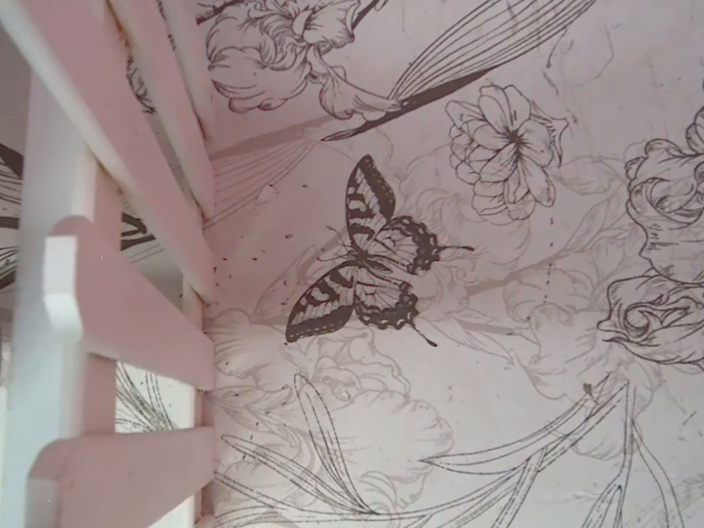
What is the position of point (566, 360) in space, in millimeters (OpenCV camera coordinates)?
(90, 40, 268)

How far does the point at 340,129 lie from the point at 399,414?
13.0 cm

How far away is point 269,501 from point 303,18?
0.223 m

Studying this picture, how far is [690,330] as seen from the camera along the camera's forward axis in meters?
0.277

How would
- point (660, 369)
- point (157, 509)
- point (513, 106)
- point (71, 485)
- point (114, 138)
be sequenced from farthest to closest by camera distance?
1. point (513, 106)
2. point (660, 369)
3. point (157, 509)
4. point (114, 138)
5. point (71, 485)

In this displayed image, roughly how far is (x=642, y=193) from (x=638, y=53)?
0.067 m

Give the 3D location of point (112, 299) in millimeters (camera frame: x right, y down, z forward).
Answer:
(-48, 7, 107)

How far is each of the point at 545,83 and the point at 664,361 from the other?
13.1cm

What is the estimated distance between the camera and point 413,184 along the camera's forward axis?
0.283 metres

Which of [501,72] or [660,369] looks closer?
[660,369]

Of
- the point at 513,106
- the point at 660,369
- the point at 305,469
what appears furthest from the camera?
the point at 513,106

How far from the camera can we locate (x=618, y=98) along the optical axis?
30.2 cm

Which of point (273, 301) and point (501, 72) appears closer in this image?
point (273, 301)

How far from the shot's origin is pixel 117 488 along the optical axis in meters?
0.106

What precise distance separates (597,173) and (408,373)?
0.410ft

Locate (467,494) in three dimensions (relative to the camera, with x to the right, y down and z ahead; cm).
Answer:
(4.6, 9.2, 25.0)

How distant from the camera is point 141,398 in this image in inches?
9.68

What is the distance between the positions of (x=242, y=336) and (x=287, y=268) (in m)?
0.037

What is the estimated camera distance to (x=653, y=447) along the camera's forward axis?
263 mm

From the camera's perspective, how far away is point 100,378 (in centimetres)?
11.2

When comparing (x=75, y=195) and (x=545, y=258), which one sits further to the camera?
(x=545, y=258)

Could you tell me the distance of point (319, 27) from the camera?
11.82 inches

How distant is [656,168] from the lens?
0.967 ft
